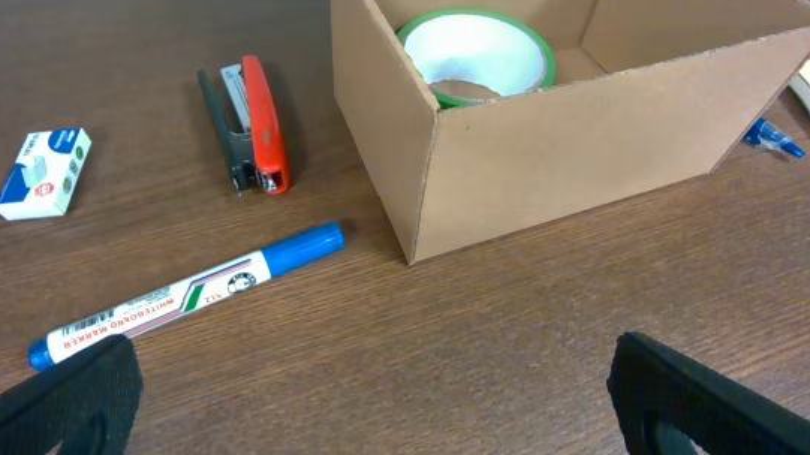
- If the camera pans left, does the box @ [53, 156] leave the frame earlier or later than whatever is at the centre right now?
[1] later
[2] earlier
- [1]
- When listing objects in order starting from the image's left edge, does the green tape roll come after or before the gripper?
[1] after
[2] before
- [1]
